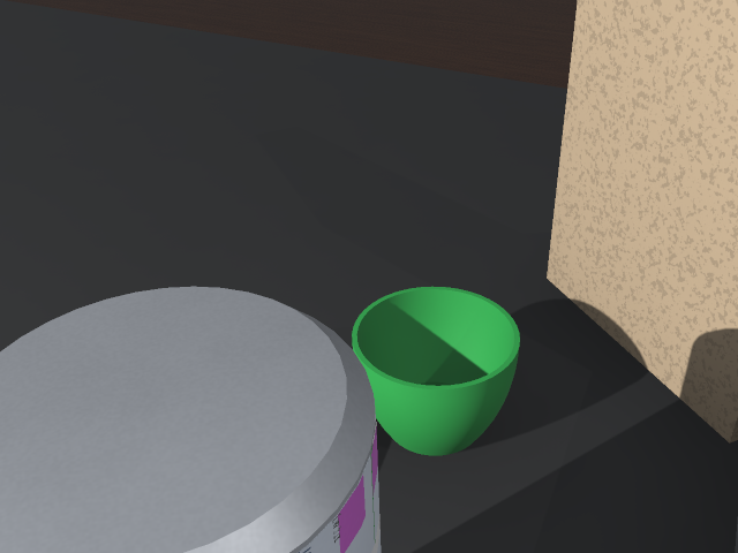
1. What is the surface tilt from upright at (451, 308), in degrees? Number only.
4
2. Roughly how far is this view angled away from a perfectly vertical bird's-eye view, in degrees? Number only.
56
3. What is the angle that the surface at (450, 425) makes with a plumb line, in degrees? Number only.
12
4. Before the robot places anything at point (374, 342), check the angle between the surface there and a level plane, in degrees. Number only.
81
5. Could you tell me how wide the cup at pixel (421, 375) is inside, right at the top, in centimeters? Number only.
5.2
